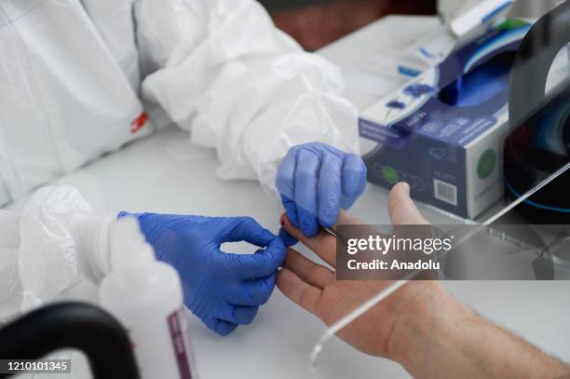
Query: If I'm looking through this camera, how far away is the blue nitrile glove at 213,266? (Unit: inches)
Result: 32.8 inches
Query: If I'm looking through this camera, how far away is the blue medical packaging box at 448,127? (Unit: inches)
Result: 36.8 inches
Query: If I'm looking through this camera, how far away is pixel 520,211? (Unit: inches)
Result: 34.7 inches
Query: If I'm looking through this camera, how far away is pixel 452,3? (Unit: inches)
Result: 49.8 inches
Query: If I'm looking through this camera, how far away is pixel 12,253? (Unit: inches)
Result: 34.5 inches
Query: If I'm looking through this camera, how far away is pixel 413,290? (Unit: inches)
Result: 30.9 inches
